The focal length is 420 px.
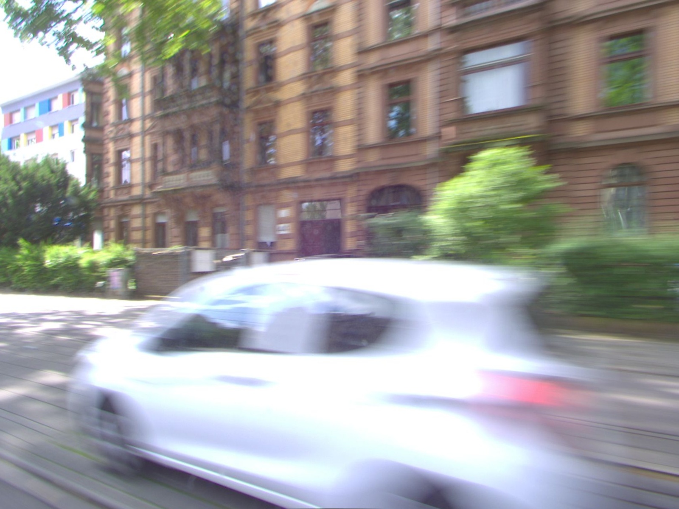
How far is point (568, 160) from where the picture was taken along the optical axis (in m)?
13.2

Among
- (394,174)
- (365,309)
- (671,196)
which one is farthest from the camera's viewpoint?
(394,174)

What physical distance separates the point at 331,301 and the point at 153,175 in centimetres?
2305

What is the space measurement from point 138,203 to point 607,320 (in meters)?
22.6

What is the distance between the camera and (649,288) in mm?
7364

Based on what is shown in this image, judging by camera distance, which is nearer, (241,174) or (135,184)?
(241,174)

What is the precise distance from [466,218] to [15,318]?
10.8m

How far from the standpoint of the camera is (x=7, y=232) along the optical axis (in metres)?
22.2

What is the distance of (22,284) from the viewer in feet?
58.4

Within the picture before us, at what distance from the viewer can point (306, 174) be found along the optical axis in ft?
58.4

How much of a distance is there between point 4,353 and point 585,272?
10026 millimetres

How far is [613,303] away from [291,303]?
7522 mm

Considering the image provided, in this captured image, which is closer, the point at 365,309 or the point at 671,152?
the point at 365,309

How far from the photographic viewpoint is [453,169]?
44.9 ft

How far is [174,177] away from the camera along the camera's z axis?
20125 mm

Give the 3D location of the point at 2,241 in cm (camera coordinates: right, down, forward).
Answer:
(-1576, -57, 1916)

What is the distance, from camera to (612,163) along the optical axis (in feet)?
42.0

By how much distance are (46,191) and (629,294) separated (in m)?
22.7

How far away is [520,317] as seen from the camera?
257 centimetres

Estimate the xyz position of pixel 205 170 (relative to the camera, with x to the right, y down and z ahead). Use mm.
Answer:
(-6169, -3693, 19089)

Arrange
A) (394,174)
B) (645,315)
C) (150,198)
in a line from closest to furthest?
1. (645,315)
2. (394,174)
3. (150,198)

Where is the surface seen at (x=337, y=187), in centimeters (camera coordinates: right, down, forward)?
(-10, -262, 1706)
